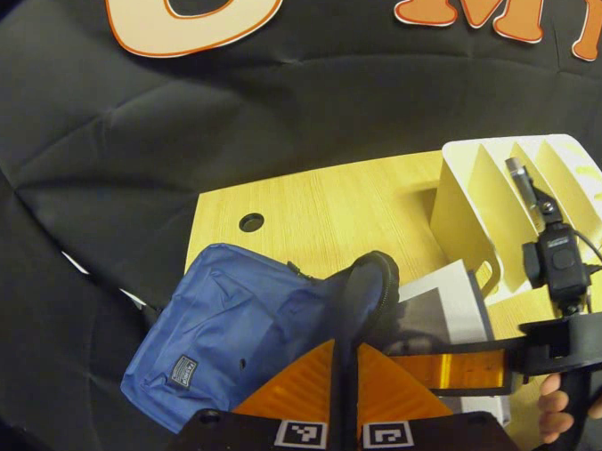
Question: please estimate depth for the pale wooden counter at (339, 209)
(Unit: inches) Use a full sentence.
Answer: The pale wooden counter at (339, 209) is at a depth of 24 inches.

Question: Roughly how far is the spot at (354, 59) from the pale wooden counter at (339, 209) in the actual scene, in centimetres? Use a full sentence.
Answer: distance from the spot at (354, 59) to the pale wooden counter at (339, 209) is roughly 35 centimetres

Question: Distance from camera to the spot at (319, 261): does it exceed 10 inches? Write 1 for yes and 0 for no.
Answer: 1

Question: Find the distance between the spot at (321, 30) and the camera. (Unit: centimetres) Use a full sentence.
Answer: The spot at (321, 30) lies at roughly 36 centimetres from the camera.

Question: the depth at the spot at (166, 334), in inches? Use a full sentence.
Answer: Along the camera's viewing axis, the spot at (166, 334) is 13 inches out.

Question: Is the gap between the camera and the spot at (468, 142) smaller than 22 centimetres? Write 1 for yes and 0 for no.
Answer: 0

